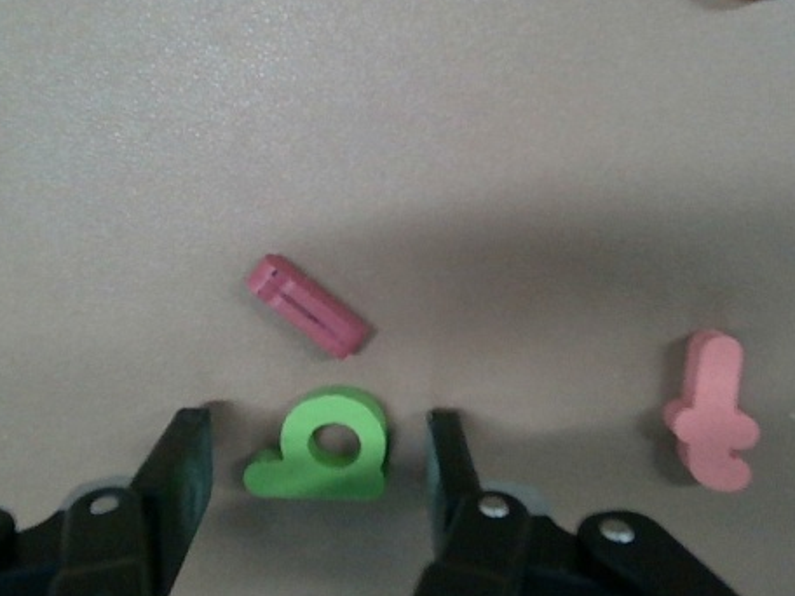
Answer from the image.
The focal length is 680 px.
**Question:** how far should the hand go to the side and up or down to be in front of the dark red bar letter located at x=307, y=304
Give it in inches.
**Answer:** left by 0.1, then up by 1.5

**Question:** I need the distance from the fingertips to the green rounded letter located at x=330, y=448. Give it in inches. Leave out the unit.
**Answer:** 0.3

